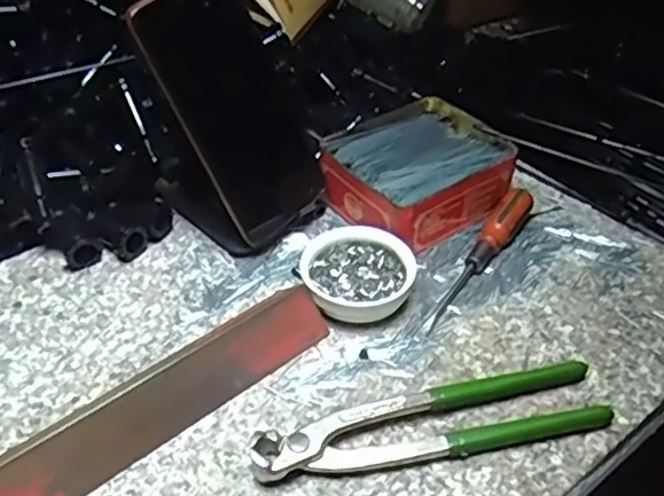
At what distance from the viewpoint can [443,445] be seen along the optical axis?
0.380m

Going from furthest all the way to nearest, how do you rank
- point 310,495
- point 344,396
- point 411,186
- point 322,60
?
1. point 322,60
2. point 411,186
3. point 344,396
4. point 310,495

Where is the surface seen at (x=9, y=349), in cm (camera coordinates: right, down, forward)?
(-19.6, 6.2, 43.7)

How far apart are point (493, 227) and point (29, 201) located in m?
0.320

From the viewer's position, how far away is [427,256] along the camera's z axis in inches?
19.74

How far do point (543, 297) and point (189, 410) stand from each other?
242 mm

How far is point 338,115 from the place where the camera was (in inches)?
23.92

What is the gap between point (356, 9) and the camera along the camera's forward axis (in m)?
0.760

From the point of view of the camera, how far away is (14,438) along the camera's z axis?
390mm

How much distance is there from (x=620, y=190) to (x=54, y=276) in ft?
1.359

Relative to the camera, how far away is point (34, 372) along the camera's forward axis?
1.389 ft

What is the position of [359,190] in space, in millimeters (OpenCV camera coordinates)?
(19, -40, 495)

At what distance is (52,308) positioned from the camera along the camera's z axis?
18.21 inches

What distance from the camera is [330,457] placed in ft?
1.218

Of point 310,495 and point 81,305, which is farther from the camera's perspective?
point 81,305

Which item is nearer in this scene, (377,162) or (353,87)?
(377,162)

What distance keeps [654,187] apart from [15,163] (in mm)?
462

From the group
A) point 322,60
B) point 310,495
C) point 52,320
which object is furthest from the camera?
point 322,60

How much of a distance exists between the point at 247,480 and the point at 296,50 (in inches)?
14.54

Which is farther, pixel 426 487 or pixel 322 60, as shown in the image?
pixel 322 60

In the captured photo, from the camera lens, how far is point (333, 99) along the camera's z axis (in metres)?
0.632

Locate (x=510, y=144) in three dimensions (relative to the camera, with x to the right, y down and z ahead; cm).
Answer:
(13.4, -7.7, 52.8)

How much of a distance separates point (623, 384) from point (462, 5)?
51.3 cm
